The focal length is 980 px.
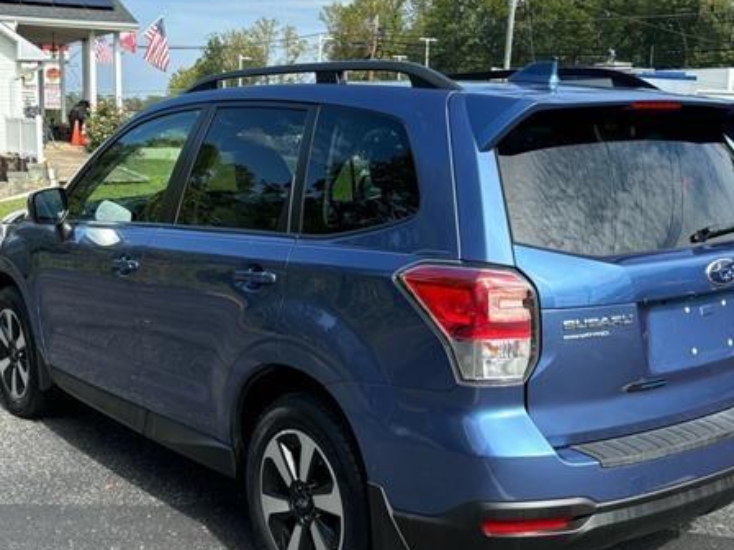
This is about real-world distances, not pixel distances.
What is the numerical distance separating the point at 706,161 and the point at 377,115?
1.26m

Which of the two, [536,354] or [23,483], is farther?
[23,483]

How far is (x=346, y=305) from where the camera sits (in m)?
3.14

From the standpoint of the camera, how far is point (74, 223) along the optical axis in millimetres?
4910

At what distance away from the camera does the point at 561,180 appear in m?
3.09

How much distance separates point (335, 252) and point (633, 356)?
3.34 feet

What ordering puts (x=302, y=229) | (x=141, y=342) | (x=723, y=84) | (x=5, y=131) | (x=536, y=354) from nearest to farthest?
1. (x=536, y=354)
2. (x=302, y=229)
3. (x=141, y=342)
4. (x=5, y=131)
5. (x=723, y=84)

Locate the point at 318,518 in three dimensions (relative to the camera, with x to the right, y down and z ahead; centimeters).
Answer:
(-17, 85, 340)

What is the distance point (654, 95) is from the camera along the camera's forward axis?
3.46 m

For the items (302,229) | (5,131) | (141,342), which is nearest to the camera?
(302,229)

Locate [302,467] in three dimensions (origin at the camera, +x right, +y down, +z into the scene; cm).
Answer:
(-23, 67, 342)

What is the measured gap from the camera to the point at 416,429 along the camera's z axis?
114 inches

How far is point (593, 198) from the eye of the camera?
10.3 feet

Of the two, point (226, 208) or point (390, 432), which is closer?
point (390, 432)

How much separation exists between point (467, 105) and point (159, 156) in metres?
1.95

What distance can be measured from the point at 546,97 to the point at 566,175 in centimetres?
27

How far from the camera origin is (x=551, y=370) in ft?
9.37

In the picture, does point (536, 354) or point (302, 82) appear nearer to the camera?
point (536, 354)

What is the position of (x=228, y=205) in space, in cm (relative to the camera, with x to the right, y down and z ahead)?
(-55, -28, 392)

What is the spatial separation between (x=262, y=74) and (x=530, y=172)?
157 cm

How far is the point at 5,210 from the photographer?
17404 mm

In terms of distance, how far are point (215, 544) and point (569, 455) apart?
1794 mm

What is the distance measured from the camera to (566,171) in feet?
10.2
